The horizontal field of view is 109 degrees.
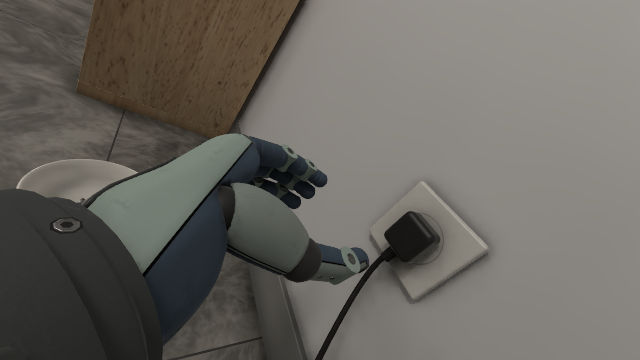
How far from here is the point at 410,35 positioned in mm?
305

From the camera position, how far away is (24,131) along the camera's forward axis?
37.8 cm

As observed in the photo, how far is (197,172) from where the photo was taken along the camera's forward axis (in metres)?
0.074

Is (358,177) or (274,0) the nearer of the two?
(358,177)

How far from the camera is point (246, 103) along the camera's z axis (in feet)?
2.233

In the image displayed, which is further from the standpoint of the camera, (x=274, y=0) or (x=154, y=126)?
(x=154, y=126)

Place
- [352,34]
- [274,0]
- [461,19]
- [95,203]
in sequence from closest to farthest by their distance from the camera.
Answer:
[95,203] < [461,19] < [352,34] < [274,0]

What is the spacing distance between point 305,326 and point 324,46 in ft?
1.568

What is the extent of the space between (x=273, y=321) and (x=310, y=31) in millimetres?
559

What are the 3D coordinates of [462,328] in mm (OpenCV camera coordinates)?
(120, 125, 195)

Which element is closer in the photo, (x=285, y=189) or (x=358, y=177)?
(x=285, y=189)

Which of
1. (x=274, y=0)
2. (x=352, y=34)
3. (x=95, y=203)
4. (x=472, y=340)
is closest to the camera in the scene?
(x=95, y=203)

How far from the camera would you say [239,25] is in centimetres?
53.3

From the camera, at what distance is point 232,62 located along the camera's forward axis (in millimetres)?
578

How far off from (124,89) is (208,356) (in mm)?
579

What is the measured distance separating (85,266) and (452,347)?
254 mm

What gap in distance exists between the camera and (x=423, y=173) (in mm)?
250

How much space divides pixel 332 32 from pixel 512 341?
49.4 centimetres

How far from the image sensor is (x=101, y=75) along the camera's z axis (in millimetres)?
500

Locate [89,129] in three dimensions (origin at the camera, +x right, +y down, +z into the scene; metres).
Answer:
(-0.453, -0.099, 0.456)

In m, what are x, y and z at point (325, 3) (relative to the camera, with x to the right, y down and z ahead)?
(0.011, -0.367, 0.483)

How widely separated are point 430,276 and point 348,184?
15.1cm

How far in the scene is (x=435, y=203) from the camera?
8.86 inches
